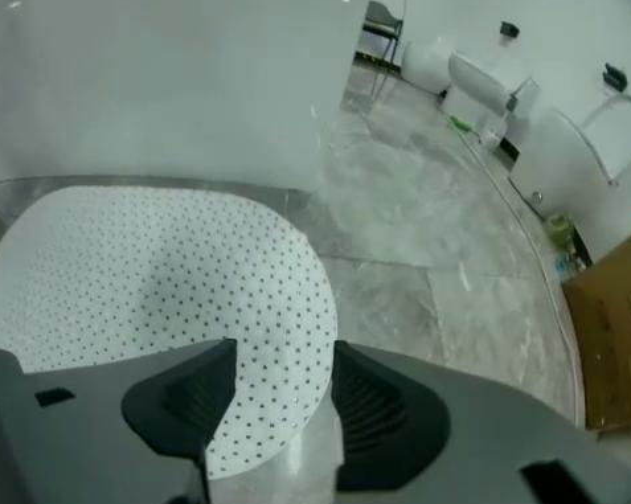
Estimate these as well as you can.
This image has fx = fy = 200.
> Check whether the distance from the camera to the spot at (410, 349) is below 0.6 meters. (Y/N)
Y
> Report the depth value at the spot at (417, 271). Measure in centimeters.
31.0 centimeters
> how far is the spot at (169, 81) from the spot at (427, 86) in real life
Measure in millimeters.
2643 millimeters
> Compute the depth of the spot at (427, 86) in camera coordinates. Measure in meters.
1.696 meters
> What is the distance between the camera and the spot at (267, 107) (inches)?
8.6 inches
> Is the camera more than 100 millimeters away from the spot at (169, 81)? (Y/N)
Y
